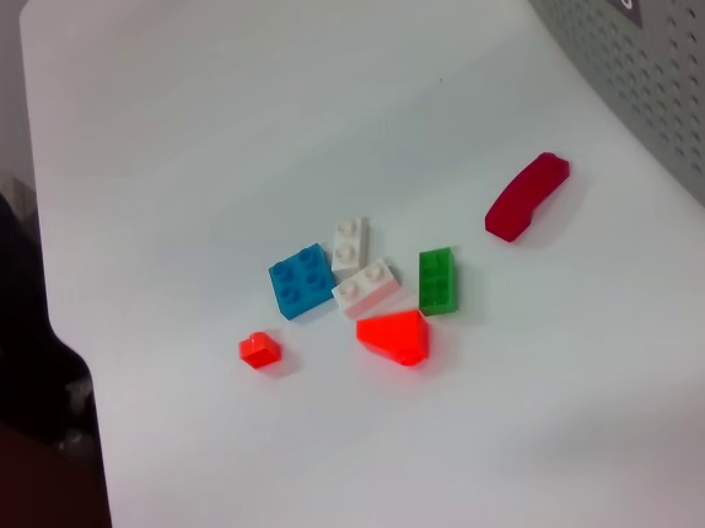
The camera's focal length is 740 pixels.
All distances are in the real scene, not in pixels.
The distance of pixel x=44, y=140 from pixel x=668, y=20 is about 18 inches.
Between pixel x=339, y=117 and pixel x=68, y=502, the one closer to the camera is pixel x=339, y=117.
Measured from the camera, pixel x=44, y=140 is 23 inches away.
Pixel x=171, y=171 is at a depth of 19 inches.
